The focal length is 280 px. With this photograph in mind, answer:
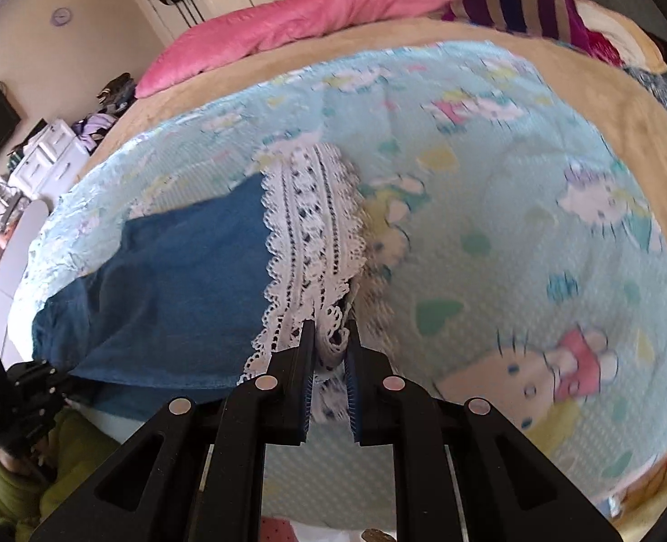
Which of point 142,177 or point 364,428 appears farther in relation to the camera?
point 142,177

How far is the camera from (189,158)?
1.200ft

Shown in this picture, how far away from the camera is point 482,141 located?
0.214 m

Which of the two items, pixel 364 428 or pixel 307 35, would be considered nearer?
pixel 364 428

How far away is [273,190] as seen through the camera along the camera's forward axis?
0.703 ft

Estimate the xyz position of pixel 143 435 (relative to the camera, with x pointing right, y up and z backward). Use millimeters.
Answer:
(-50, -44, -52)

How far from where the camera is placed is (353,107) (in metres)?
0.294

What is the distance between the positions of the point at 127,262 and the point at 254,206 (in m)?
0.184

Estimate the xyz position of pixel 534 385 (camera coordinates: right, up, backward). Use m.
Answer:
(0.110, -0.063, -0.114)

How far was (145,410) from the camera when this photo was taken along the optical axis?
176 millimetres

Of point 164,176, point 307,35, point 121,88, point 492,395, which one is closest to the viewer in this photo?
point 492,395

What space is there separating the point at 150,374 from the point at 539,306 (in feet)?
0.925

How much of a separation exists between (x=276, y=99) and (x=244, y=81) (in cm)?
22.2

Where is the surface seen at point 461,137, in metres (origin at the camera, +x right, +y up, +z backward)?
(0.122, 0.125, -0.223)

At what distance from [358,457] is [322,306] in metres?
0.088

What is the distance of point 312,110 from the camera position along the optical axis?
1.044ft

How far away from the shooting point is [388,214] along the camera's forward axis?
20.3 cm

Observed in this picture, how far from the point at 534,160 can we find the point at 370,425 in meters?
0.248

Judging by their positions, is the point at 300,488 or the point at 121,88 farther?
the point at 121,88

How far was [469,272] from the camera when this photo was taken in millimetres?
160

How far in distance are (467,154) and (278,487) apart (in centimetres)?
29.0

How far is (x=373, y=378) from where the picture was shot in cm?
8.1

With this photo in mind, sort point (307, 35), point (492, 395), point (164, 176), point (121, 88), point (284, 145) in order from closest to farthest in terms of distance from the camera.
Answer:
point (492, 395) < point (284, 145) < point (164, 176) < point (307, 35) < point (121, 88)
